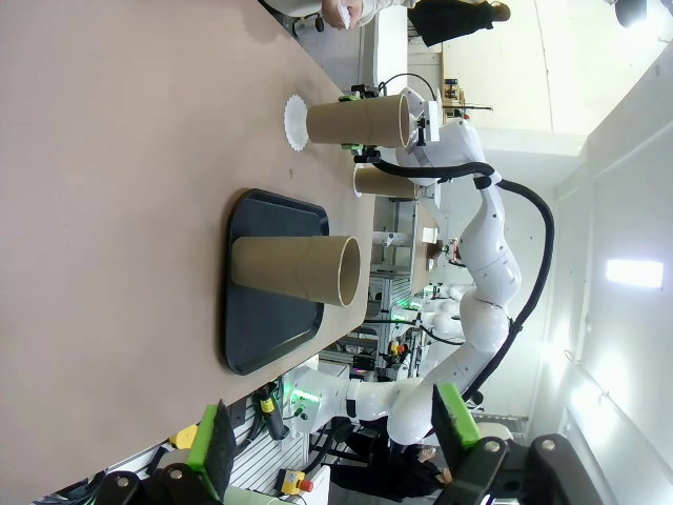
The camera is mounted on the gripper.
Please check if the cup at (317, 268)'s width goes beyond 4 centimetres. Answer yes or no.
Yes.
Say the depth of the cup at (317, 268). Roughly is fine. Don't use digits.
Forty-three centimetres.
Before I go further, how long is the cup at (317, 268)? Roughly is fine. Don't use digits.
Seventeen centimetres.
